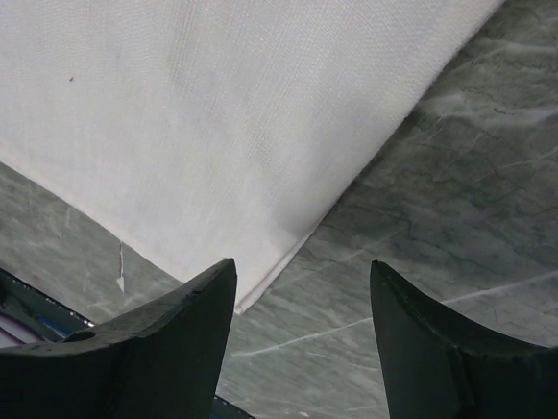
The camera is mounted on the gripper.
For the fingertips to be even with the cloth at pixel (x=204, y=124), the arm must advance 4.5cm.
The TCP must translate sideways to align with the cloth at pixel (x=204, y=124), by 3.9cm left.
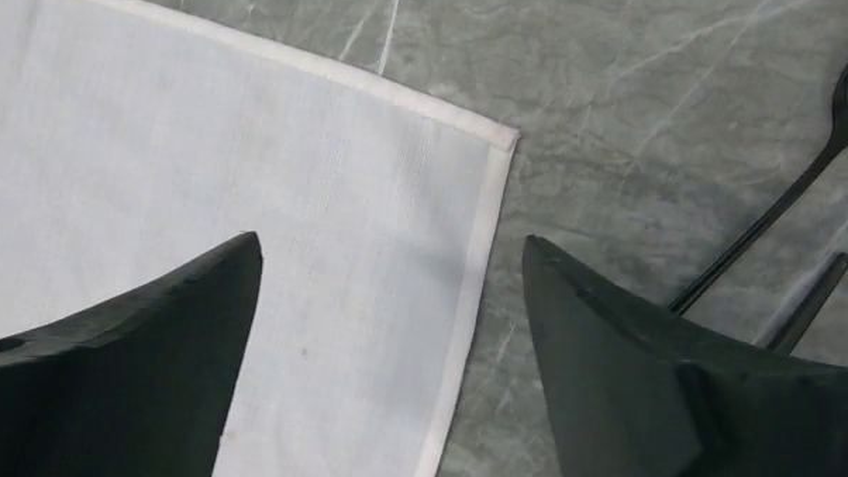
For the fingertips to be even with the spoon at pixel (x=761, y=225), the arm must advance 4.1cm.
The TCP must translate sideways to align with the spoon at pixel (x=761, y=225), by 13.9cm right.
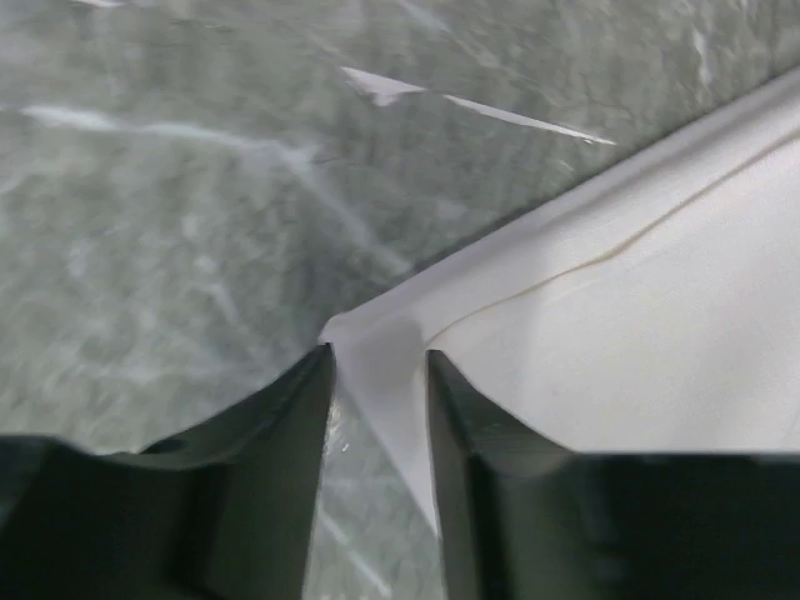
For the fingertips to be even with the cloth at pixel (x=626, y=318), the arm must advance 3.1cm.
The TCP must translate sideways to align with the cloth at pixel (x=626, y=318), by 9.0cm right.
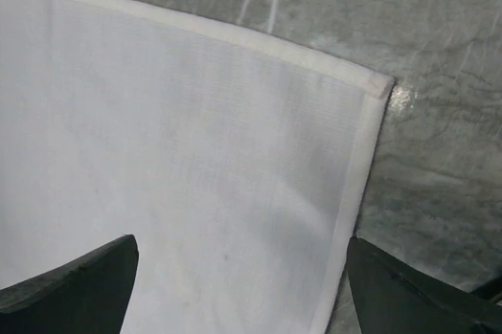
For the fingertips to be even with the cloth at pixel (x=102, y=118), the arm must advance 12.4cm.
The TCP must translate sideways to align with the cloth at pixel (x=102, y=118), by 9.8cm left.
